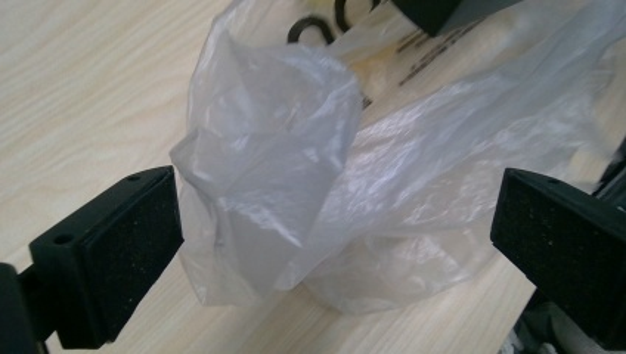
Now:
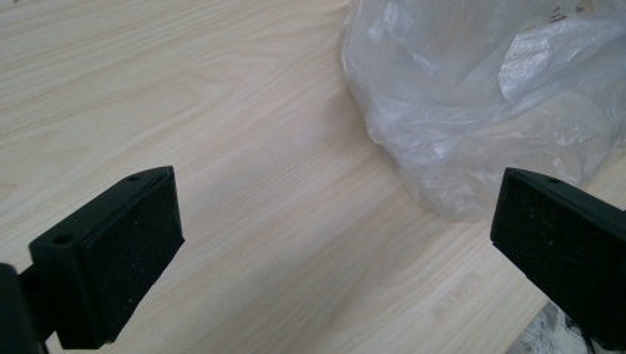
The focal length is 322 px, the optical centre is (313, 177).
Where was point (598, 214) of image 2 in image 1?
on the gripper
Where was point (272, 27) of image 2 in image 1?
[134, 103]
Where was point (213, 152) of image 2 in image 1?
hidden
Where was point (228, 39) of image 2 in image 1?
[80, 130]
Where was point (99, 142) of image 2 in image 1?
out of view
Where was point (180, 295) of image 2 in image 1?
out of view
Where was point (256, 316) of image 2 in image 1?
out of view
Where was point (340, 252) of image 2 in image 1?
out of view
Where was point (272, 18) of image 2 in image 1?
[134, 91]
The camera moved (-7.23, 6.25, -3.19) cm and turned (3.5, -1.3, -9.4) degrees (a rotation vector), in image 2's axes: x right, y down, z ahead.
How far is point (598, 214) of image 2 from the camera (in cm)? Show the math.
Match in image 1: it moves with the camera, so can't triangulate
Estimated depth ≈ 6.7 cm
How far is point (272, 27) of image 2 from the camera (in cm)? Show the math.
Match in image 1: (134, 103)
Lens distortion: small
Corrected for the turn = (134, 103) rotated by (-3.5, 1.3, 9.4) degrees = (158, 97)
Parallax in x = 158 - 272 = -114 px
Pixels from centre = 158 - 313 = -155 px
Depth = (focal length × move right - pixels from centre × move ahead) / parallax = (322 × (-7.23) - (-155) × (-3.19)) / (-114) = (-2328.06 - 494.45) / (-114) = -2822.51 / (-114) = 24.8 cm
